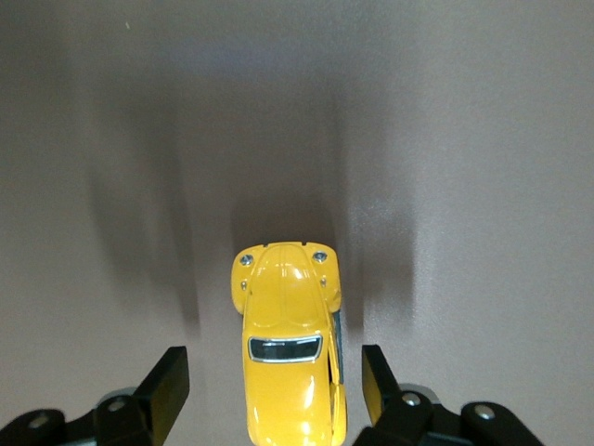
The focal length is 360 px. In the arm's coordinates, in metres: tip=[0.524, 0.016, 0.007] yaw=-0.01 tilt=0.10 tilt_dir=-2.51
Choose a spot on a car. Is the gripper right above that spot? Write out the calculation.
Car: at (289, 345)
Where the gripper would land: (275, 355)
Gap right in the image ≈ 0.010 m
Gap up in the image ≈ 0.024 m
Image right, in the arm's axes = (cos(yaw), sin(yaw)) = (cos(-0.01), sin(-0.01)) = (1.000, -0.010)
Image up, in the arm's axes = (-sin(yaw), cos(yaw)) = (0.010, 1.000)
Move = gap right · image right + gap up · image up = 0.010 · (1.000, -0.010) + 0.024 · (0.010, 1.000) = (0.010, 0.024) m
New position = tip + move = (0.524, 0.016) + (0.010, 0.024) = (0.534, 0.040) m
Distance to move = √(0.010² + 0.024²) = 0.026 m
Lined up (within 0.02 m)? 0.026 ≥ 0.02, so no
